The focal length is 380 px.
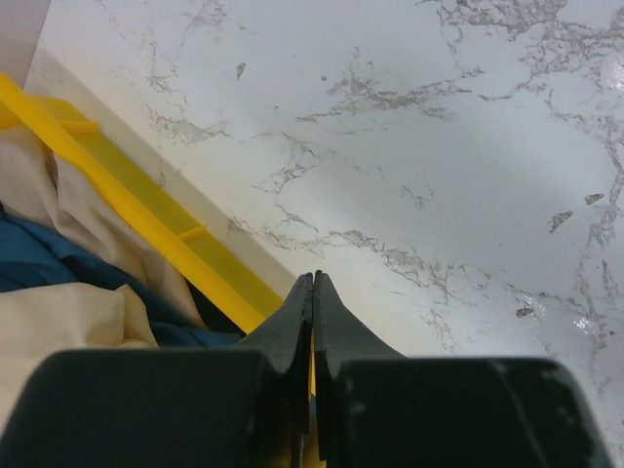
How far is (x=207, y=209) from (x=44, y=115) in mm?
126

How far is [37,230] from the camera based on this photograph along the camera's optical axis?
10.21 inches

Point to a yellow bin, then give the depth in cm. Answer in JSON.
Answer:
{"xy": [146, 219], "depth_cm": 25.0}

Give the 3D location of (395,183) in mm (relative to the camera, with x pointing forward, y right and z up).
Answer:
(252, 51, 34)

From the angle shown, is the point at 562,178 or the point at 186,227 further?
the point at 186,227

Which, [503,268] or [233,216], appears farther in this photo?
[233,216]

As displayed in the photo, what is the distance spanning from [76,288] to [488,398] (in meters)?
0.26

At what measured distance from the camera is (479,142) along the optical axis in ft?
0.75

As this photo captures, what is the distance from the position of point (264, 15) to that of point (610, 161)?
0.23 metres

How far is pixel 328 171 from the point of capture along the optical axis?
264 millimetres

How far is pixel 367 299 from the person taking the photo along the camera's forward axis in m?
0.28

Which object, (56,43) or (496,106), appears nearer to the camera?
(496,106)

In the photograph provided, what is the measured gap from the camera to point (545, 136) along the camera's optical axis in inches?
8.56

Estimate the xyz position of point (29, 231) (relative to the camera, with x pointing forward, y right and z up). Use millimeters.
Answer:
(260, -198, 3)

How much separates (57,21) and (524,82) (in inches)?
13.87

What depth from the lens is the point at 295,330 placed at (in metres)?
0.09

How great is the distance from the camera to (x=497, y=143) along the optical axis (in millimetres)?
226

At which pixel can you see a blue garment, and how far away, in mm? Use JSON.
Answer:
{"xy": [45, 257], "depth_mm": 252}

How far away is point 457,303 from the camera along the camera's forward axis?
0.26m
